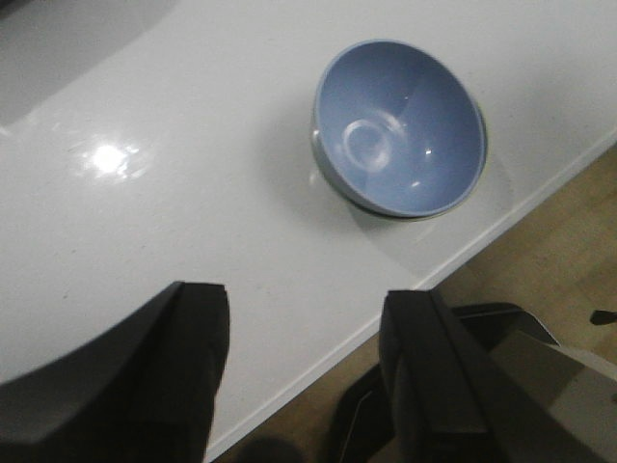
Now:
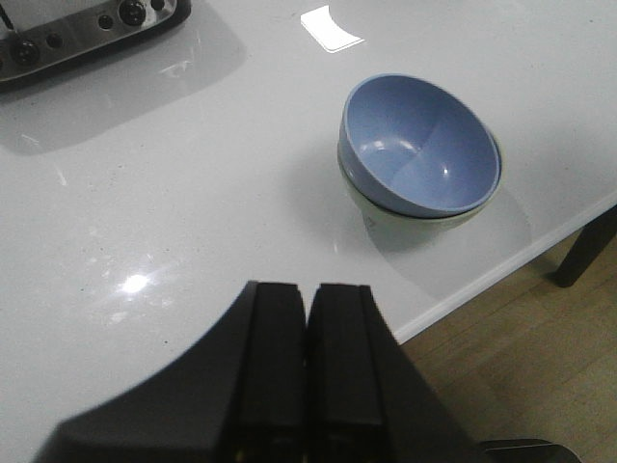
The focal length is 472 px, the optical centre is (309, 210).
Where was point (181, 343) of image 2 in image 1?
hidden
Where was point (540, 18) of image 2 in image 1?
out of view
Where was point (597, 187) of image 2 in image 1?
[583, 138]
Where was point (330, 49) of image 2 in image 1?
out of view
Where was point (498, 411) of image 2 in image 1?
[468, 279]
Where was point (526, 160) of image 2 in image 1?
[513, 110]
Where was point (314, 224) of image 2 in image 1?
[292, 204]
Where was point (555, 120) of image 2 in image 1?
[547, 54]
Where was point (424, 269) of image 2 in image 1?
[406, 247]
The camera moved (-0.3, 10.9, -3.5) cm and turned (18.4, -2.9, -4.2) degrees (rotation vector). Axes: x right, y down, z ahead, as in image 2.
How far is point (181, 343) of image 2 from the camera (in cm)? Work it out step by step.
Match in image 1: hidden, so can't triangulate
Estimated depth ≈ 35.9 cm
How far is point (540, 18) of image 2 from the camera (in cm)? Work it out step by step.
Match in image 1: out of view, so can't triangulate
Estimated depth ≈ 57.8 cm
